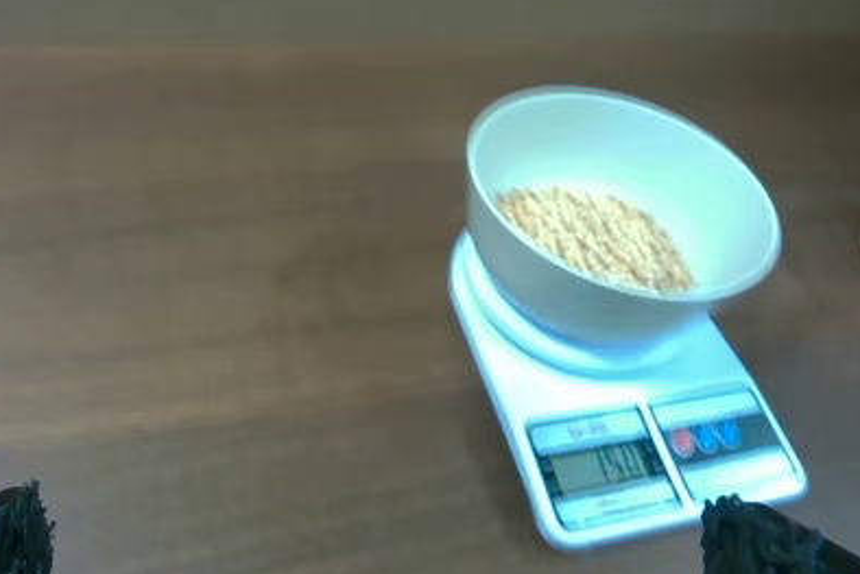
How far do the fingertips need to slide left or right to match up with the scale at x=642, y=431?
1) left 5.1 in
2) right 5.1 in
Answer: 2) right 5.1 in
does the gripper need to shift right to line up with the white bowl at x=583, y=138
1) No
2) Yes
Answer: 2) Yes
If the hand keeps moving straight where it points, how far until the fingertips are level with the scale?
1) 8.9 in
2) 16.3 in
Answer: 1) 8.9 in
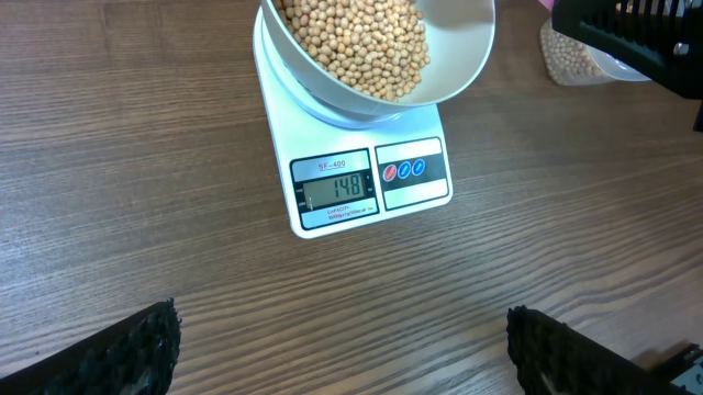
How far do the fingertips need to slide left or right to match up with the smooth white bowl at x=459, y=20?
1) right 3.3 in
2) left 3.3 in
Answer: 1) right 3.3 in
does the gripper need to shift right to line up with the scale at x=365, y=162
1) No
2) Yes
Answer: 2) Yes
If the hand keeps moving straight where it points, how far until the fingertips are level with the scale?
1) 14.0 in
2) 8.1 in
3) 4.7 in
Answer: 2) 8.1 in
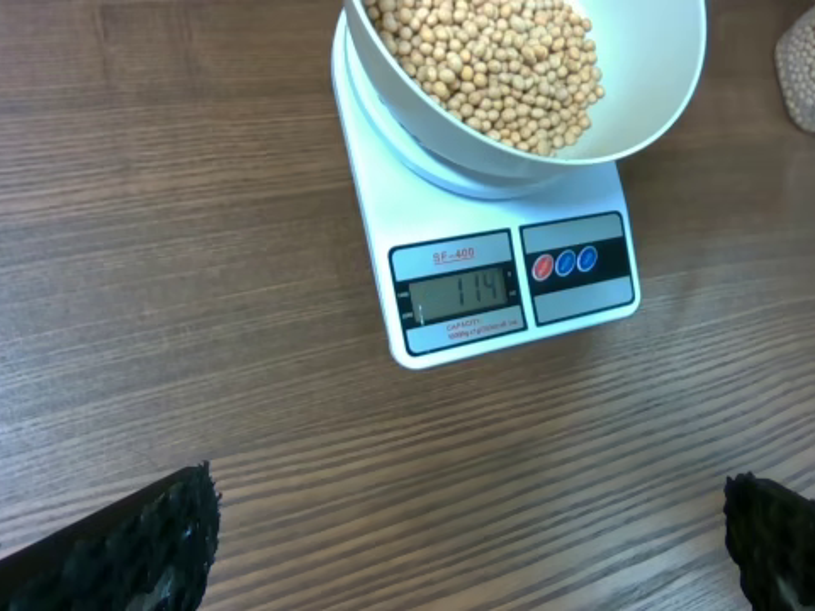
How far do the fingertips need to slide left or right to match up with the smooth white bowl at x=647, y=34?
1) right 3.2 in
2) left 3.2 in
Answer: 1) right 3.2 in
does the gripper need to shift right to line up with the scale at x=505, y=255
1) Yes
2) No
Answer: 1) Yes
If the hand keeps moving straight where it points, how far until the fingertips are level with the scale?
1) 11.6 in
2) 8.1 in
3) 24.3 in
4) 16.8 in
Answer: 2) 8.1 in
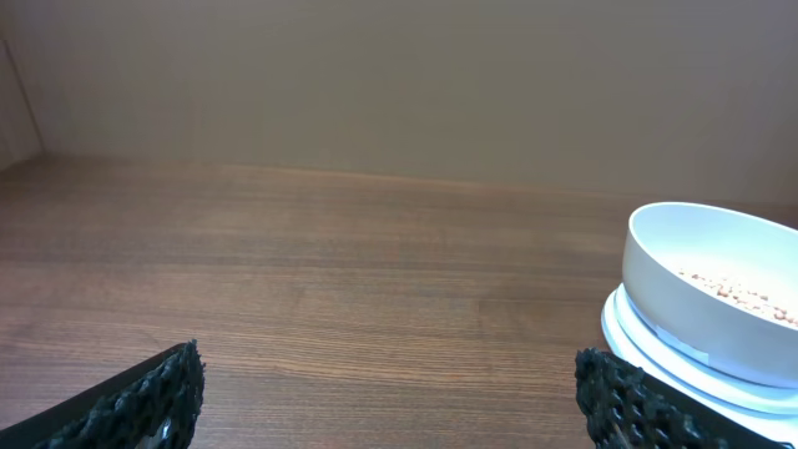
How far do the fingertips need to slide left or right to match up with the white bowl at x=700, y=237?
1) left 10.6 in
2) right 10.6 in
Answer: 2) right 10.6 in
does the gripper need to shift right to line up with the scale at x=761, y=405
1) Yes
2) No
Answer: 1) Yes
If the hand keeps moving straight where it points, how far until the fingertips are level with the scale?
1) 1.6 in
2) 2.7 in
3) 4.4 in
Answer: 3) 4.4 in
